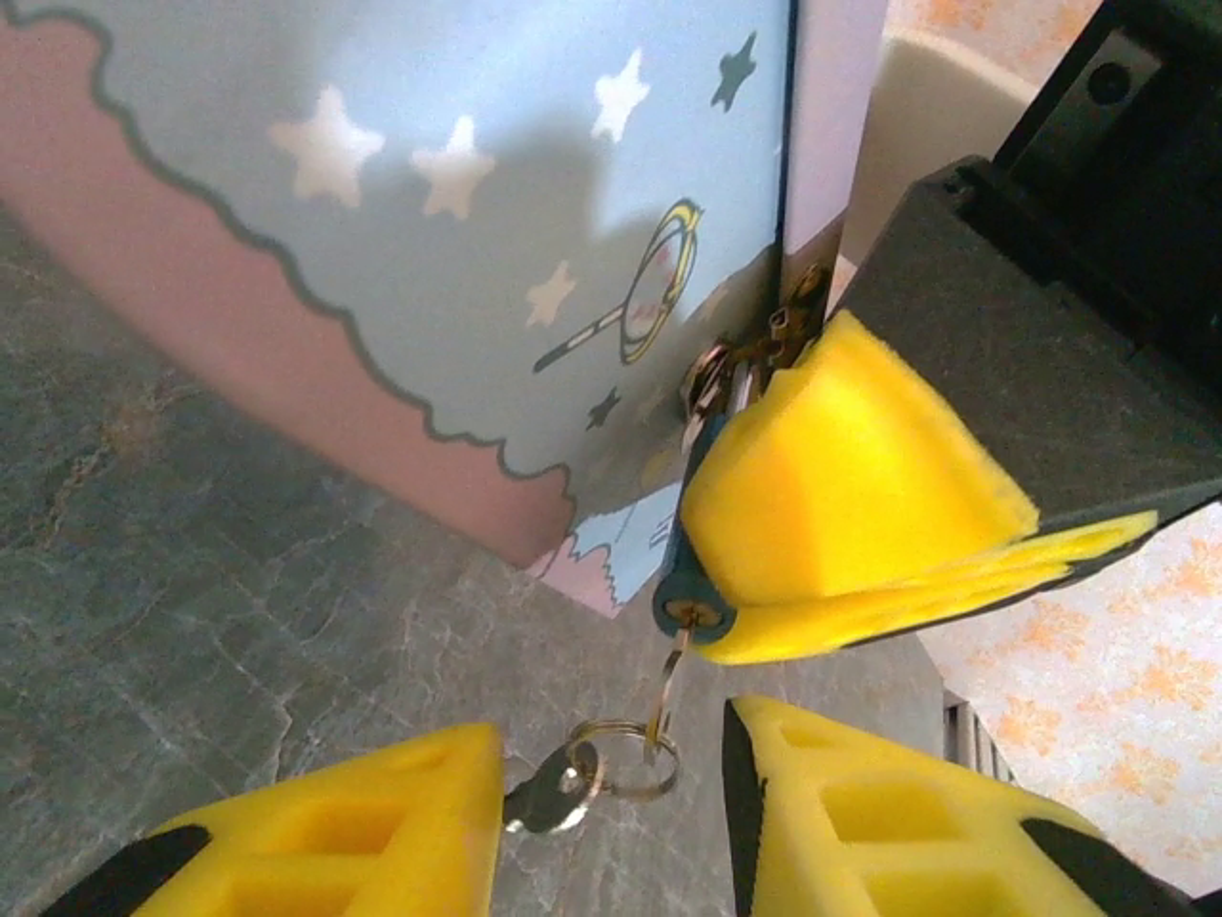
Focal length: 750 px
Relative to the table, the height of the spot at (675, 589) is 109 mm.
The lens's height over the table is 155 mm.
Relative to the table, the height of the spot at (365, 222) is 124 mm.
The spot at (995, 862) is 138 mm above the table.
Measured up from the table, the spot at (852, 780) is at 127 mm.
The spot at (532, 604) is 0 mm above the table.
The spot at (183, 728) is 0 mm above the table.
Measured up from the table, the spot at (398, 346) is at 116 mm.
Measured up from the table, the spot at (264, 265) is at 119 mm.
